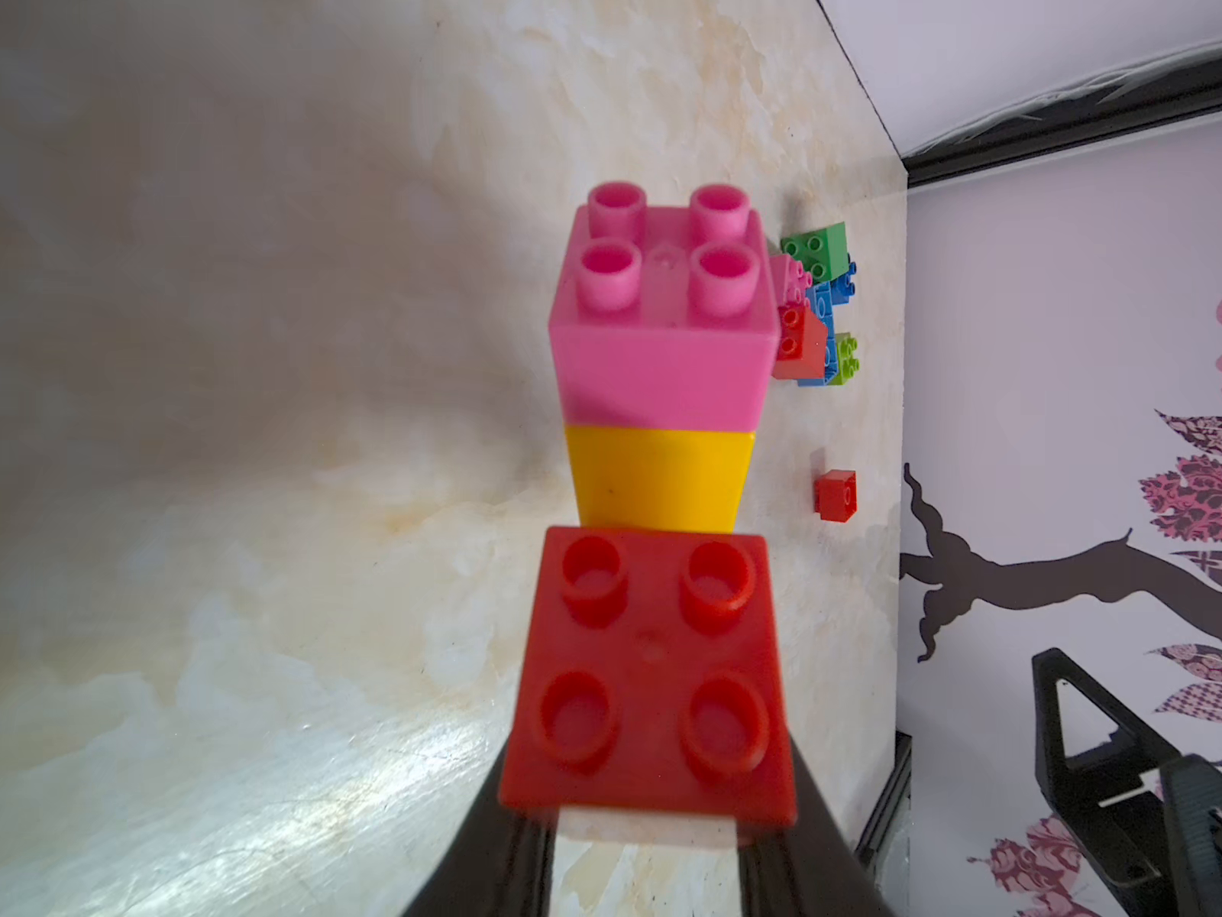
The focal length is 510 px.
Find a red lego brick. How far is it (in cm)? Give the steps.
Location: (652, 727)
Edges: (522, 673), (780, 687)
Apparent size = √((780 - 522)² + (687 - 673)²) = 258 px
Actual size ≈ 3.3 cm
Depth = focal length × actual size / apparent size = 510 × 3.3 / 258 = 6.5 cm
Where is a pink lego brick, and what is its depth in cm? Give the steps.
Location: (662, 326)
Edges: (553, 303), (776, 310)
Apparent size = √((776 - 553)² + (310 - 303)²) = 223 px
Actual size ≈ 3.0 cm
Depth = focal length × actual size / apparent size = 510 × 3.0 / 223 = 6.9 cm
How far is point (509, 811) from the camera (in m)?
0.06
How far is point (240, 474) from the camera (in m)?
0.12
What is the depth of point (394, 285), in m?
0.14
